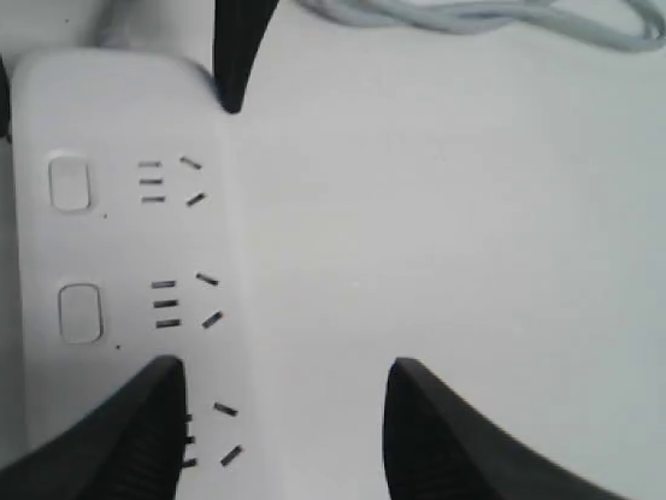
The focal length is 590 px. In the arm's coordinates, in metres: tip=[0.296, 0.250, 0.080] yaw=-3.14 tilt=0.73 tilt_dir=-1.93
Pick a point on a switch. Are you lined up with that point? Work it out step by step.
Switch: pixel (78, 300)
Spot straight below the gripper: (211, 440)
Offset right in the image ≈ -0.043 m
Offset up in the image ≈ 0.039 m
Image right, in the arm's axes = (cos(yaw), sin(yaw)) = (cos(-3.14), sin(-3.14)) = (-1.000, -0.002)
Image up, in the arm's axes = (-sin(yaw), cos(yaw)) = (0.002, -1.000)
Move = offset right * image right + offset up * image up = -0.043 * (-1.000, -0.002) + 0.039 * (0.002, -1.000) = (0.043, -0.039) m
New position = tip + move = (0.296, 0.250) + (0.043, -0.039) = (0.339, 0.211) m
Length of the move = sqrt(0.043^2 + (-0.039)^2) = 0.058 m
Lined up (within 0.02 m)? 0.058 >= 0.02, so no
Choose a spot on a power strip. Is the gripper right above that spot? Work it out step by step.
Power strip: pixel (129, 270)
Spot straight below the gripper: (211, 440)
Offset right in the image ≈ -0.030 m
Offset up in the image ≈ 0.050 m
Image right, in the arm's axes = (cos(yaw), sin(yaw)) = (cos(-3.14), sin(-3.14)) = (-1.000, -0.002)
Image up, in the arm's axes = (-sin(yaw), cos(yaw)) = (0.002, -1.000)
Move = offset right * image right + offset up * image up = -0.030 * (-1.000, -0.002) + 0.050 * (0.002, -1.000) = (0.030, -0.050) m
New position = tip + move = (0.296, 0.250) + (0.030, -0.050) = (0.326, 0.200) m
Length of the move = sqrt(0.030^2 + (-0.050)^2) = 0.058 m
Lined up (within 0.02 m)? 0.058 >= 0.02, so no
